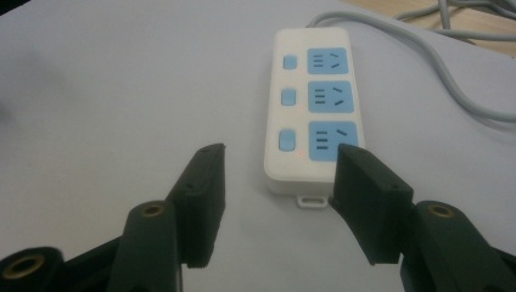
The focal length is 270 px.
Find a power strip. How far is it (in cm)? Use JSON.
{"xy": [314, 122], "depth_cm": 20.1}
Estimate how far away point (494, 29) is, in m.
0.310
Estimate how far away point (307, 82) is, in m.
0.223
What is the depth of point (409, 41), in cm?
28.1
